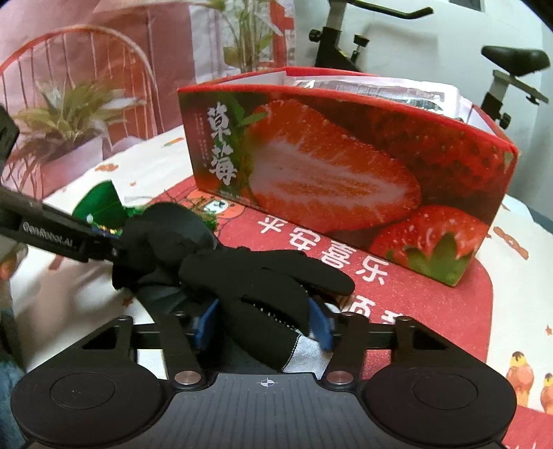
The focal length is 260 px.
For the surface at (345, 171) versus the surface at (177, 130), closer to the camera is the surface at (345, 171).
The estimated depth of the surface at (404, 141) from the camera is 13.6 centimeters.
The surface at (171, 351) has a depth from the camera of 7.2 centimeters.
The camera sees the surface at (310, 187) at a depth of 20.6 centimeters.
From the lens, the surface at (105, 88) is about 35.5 centimeters away.
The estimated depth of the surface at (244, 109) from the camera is 19.4 centimeters.
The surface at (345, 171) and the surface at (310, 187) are 3.6 centimeters apart.
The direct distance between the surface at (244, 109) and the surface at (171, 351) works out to 18.9 centimeters.
